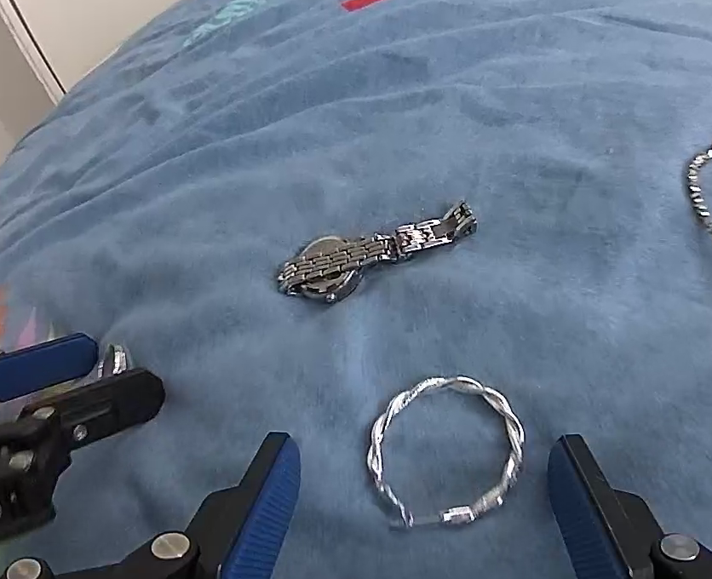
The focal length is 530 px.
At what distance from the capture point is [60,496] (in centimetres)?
15.8

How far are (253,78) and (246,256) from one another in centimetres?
15.6

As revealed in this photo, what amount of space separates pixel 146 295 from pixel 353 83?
0.139 meters

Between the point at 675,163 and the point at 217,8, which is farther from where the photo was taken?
the point at 217,8

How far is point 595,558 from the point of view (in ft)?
0.243

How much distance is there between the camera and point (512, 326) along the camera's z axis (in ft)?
0.446

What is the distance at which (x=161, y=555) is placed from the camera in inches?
2.90

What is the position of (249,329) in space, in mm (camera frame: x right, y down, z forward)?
(-35, 13, 170)

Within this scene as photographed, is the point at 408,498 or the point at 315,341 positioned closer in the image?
the point at 408,498

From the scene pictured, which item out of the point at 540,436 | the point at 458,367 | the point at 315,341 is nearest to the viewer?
the point at 540,436

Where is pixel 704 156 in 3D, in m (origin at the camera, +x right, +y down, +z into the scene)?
(0.116, -0.047, 0.145)

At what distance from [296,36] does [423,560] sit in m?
0.319

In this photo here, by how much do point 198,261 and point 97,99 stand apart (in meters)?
0.373

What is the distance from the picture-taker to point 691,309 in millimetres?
117

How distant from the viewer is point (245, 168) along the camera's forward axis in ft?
0.755

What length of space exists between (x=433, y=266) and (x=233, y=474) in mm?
85

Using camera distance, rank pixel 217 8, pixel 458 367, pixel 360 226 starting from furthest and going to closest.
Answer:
1. pixel 217 8
2. pixel 360 226
3. pixel 458 367

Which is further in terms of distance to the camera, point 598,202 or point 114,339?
point 114,339

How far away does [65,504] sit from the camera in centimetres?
15.5

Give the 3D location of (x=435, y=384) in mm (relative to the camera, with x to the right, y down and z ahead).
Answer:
(21, 25, 135)

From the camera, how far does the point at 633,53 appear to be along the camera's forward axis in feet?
0.642

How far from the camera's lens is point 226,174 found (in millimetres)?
232

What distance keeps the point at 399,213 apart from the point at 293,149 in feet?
0.241
